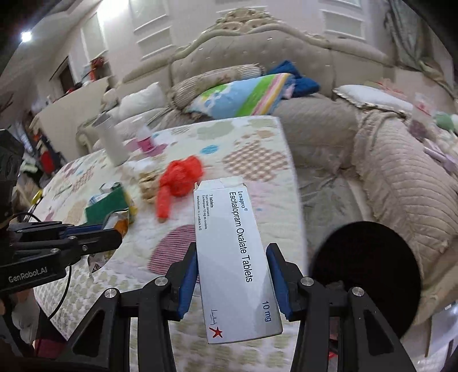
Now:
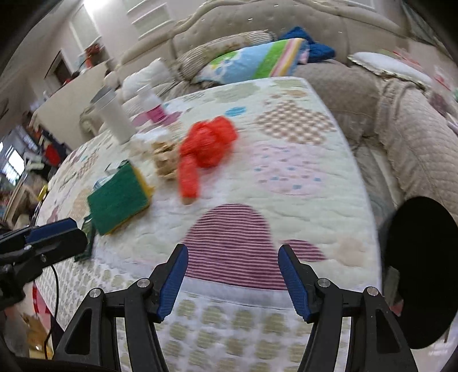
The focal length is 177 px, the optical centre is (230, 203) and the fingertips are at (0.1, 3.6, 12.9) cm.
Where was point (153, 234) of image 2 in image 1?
[134, 243]
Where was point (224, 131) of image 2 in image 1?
[194, 169]
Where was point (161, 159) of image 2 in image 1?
[144, 187]
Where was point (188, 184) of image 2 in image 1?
[162, 208]
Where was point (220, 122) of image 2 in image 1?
[192, 161]
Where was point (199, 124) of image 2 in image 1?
[175, 162]
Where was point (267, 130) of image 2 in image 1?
[229, 168]
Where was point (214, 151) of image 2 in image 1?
[184, 184]
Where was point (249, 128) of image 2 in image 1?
[216, 166]
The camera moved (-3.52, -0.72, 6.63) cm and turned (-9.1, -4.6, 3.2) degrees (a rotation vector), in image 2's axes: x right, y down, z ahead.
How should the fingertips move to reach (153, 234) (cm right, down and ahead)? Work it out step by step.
Same point in image 1: (134, 243)
Lens distortion: too large to triangulate
Depth by eye ≈ 19.6 cm
Right of the camera ≈ -9.2 cm
Down from the camera ≈ 3.7 cm
From the fingertips = (right, down, depth) − fingertips = (-9.2, 3.7, 19.6) − (0.1, 3.6, 12.9) = (-9.3, 0.1, 6.7) cm
Between the fingers? no
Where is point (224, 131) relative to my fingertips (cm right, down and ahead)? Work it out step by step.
Same point in image 1: (194, 169)
Lens distortion: too large to triangulate
Depth by eye ≈ 21.6 cm
Right of the camera ≈ -0.7 cm
Down from the camera ≈ -9.3 cm
From the fingertips = (right, down, depth) − fingertips = (-0.7, -9.3, 21.6) − (0.1, 3.6, 12.9) = (-0.8, -12.9, 8.7) cm
Between the fingers? no
